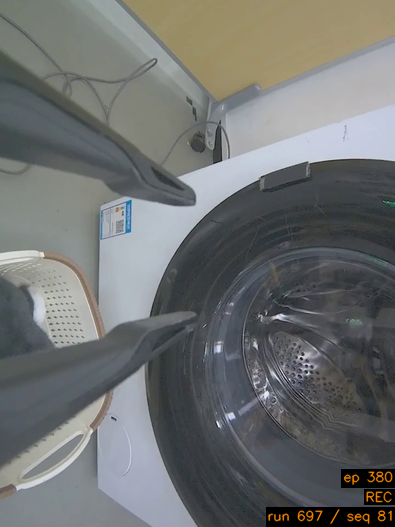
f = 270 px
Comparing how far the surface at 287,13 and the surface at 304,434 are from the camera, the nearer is the surface at 304,434.
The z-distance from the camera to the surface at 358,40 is 74.0 cm.
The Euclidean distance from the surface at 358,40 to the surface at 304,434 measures 102.0 cm.
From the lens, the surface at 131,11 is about 70.6 cm away.
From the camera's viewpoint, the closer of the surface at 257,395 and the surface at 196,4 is the surface at 257,395.
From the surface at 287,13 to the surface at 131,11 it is 42.6 cm.
